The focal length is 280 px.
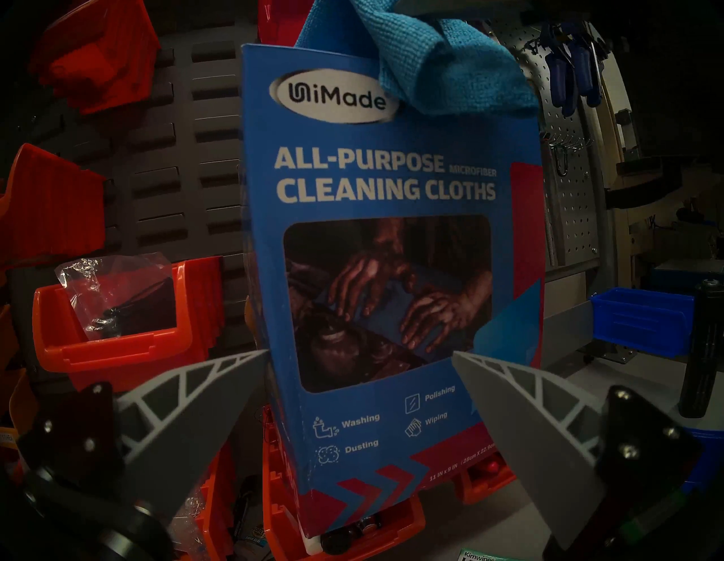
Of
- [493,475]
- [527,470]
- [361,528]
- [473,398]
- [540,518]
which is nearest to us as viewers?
[527,470]

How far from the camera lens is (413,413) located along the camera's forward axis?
0.14m

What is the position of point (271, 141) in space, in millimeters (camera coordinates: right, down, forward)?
(-36, -57, 105)

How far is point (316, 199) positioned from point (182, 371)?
0.08m

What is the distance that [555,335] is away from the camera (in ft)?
1.36

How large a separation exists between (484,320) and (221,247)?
265mm

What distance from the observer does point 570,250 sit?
0.46 m

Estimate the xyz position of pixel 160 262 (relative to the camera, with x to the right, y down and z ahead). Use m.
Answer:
(-0.183, -0.018, 0.232)

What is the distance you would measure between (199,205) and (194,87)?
0.14 m

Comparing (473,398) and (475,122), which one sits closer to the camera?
(473,398)

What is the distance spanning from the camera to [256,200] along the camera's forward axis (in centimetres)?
10.6

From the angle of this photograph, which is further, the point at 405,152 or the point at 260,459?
the point at 260,459

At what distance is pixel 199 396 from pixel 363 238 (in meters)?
0.09

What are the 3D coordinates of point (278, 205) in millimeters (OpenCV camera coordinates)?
(-33, -31, 109)

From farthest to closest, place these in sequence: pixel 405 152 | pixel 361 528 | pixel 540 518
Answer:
pixel 540 518 > pixel 361 528 > pixel 405 152

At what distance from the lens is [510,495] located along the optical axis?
27.7 cm

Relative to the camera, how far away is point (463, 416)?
6.04 inches

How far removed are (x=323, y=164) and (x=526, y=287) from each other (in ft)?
0.46

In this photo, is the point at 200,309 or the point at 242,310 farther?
the point at 242,310

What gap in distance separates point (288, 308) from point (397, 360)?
0.193 feet

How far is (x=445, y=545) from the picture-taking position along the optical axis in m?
0.23

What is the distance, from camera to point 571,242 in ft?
1.52

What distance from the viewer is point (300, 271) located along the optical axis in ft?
0.38
